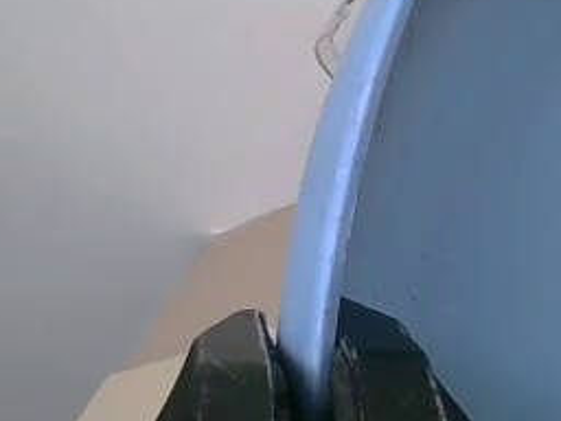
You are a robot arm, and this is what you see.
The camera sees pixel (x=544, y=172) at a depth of 14cm.
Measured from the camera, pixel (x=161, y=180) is 91cm away.
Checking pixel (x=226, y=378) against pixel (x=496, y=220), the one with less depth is pixel (x=226, y=378).
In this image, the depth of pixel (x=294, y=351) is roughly 8cm.
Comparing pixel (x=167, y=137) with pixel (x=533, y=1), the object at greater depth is pixel (x=167, y=137).
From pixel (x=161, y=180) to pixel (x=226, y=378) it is 85cm.
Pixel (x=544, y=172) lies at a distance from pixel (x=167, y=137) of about 75cm.
